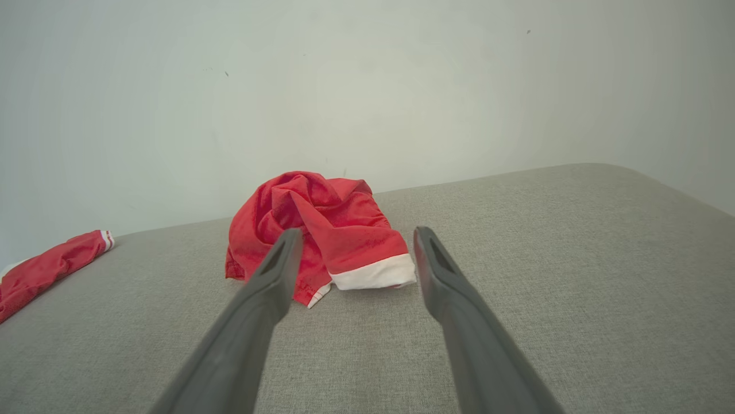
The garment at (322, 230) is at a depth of 22.8 cm.
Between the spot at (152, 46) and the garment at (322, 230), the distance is 62.1 cm.
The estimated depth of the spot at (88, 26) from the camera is 52.5 cm.
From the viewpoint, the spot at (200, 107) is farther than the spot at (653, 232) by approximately 32.9 cm.
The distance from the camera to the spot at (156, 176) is 68.0 cm.
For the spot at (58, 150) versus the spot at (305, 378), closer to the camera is the spot at (305, 378).
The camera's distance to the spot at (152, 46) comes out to 54.0 cm.
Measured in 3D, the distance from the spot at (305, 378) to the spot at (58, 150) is 91.9 cm.
